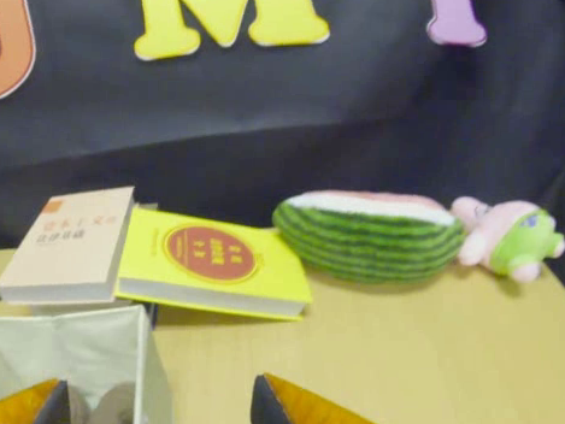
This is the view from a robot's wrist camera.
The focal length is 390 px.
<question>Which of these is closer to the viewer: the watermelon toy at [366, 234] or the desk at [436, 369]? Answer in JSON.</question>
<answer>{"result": "desk"}</answer>
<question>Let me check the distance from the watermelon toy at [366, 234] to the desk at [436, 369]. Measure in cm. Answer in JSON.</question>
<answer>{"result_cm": 23.3}</answer>
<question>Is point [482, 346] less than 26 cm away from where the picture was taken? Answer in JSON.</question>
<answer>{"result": false}</answer>
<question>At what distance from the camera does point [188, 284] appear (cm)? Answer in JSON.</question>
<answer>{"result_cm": 47.2}</answer>
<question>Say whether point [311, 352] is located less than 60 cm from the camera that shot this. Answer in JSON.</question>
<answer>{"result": true}</answer>
